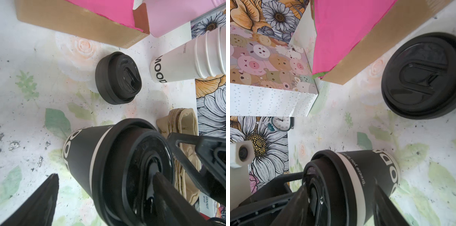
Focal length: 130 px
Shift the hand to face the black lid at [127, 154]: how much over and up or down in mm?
Right by 14 mm, then up by 24 mm.
